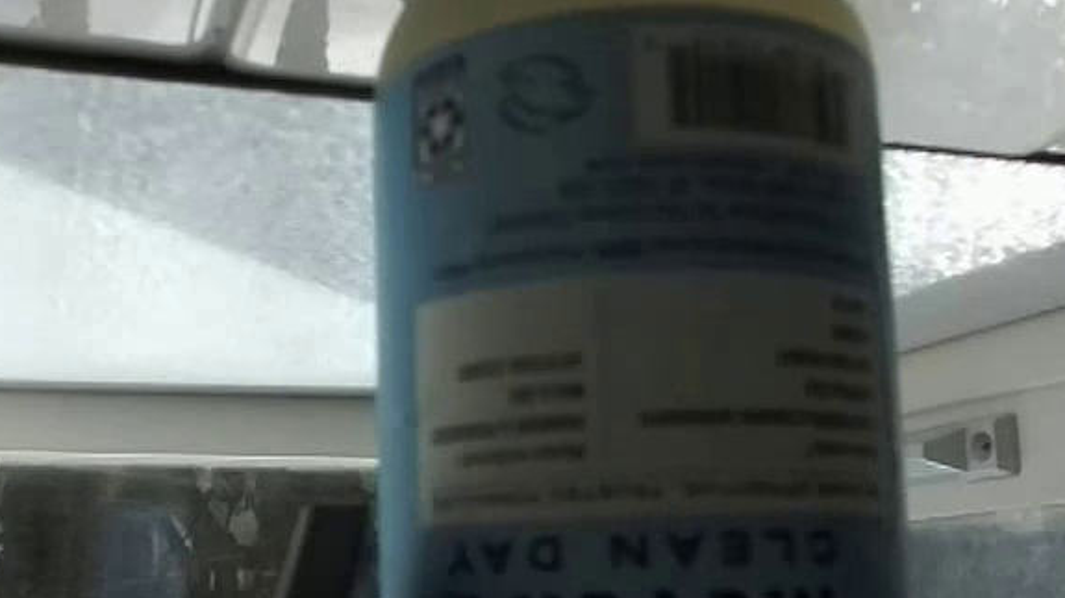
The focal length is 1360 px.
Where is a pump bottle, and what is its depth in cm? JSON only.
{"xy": [638, 287], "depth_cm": 14.4}
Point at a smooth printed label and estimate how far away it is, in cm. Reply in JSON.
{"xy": [638, 473], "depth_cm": 14.0}
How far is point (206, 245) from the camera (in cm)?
29.7
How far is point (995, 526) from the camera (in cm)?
43.6
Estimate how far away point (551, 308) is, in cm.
14.6
